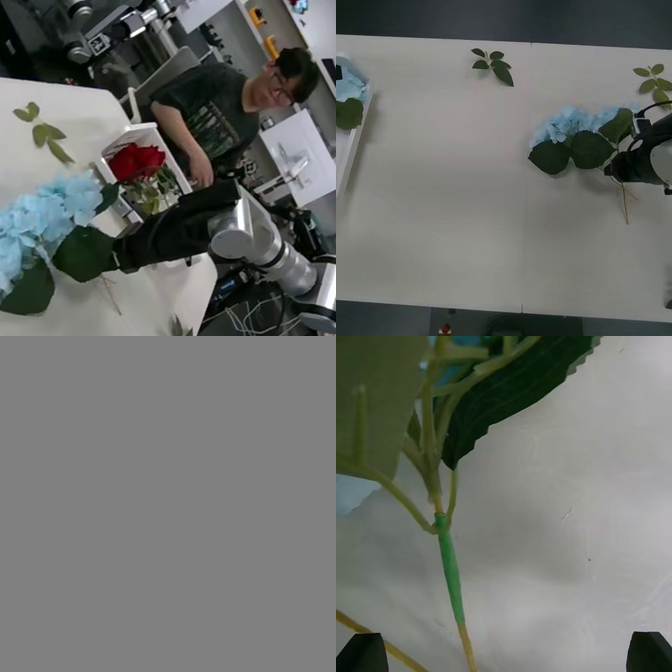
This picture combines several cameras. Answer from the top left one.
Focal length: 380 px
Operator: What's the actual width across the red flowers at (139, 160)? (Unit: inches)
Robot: I'd say 5.2 in.
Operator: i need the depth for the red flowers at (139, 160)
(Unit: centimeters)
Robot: Close to 94.4 cm.
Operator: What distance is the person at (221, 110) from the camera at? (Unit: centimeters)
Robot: The depth is 150.0 cm.
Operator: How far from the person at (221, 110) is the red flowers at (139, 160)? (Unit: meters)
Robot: Around 0.692 m.
